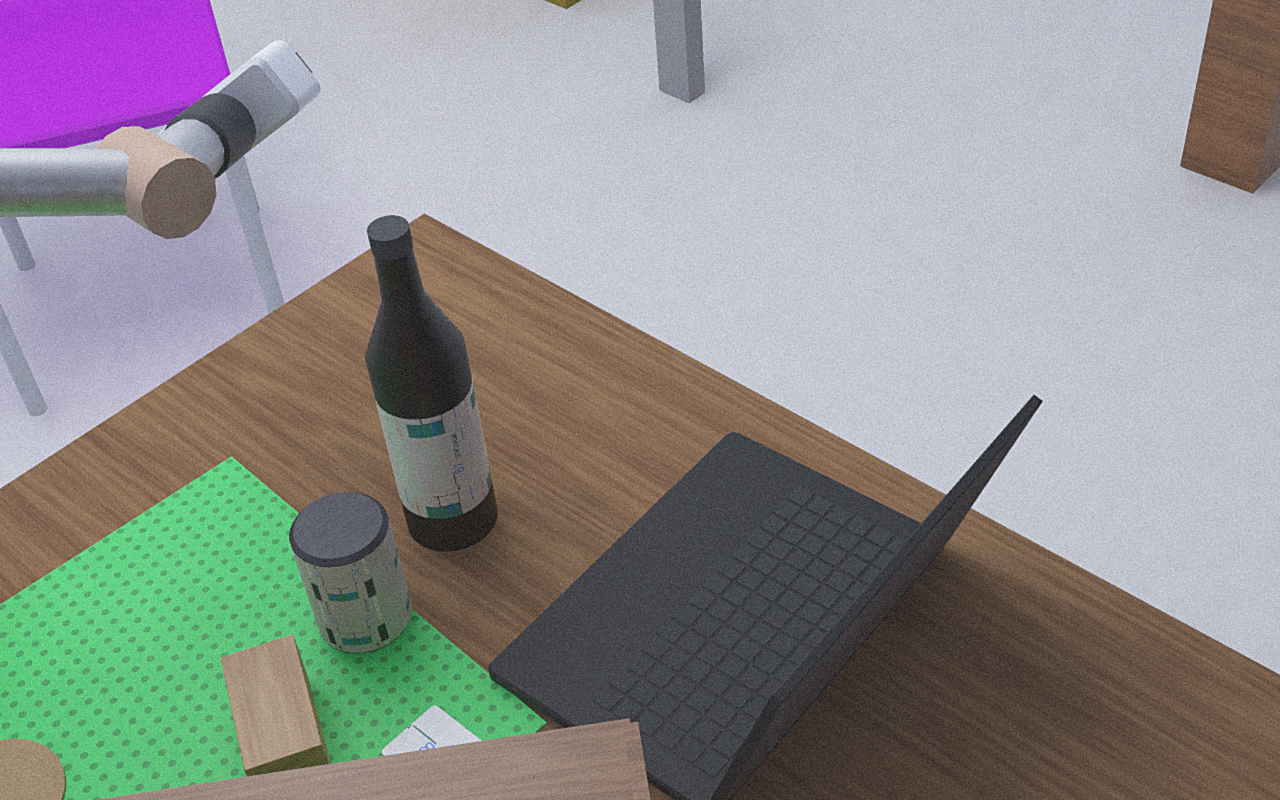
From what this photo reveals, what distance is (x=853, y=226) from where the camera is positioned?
100.63 inches

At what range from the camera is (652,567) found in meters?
1.237

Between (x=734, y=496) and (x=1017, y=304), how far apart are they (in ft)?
4.025

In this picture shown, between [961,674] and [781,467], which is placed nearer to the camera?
[961,674]

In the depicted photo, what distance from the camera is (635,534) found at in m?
1.264

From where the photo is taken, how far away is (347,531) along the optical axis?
1154 millimetres

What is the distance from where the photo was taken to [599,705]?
1.145 metres

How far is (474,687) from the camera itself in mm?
1179

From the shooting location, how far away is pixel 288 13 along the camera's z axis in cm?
320.5

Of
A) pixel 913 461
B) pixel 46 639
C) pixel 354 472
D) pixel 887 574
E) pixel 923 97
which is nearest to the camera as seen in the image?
pixel 887 574

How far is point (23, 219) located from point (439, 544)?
1.773m

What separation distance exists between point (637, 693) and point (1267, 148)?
178.2cm

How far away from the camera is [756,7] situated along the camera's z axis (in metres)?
3.091

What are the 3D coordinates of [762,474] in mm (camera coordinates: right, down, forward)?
(102, 62, 1303)

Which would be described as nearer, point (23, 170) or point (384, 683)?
point (23, 170)

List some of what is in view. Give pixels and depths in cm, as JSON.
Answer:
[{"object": "bottle", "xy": [426, 402], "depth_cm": 117.0}, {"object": "block", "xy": [274, 708], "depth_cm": 111.0}]

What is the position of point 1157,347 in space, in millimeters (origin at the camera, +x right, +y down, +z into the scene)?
(756, -77, 2295)

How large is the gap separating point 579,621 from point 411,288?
0.286 meters
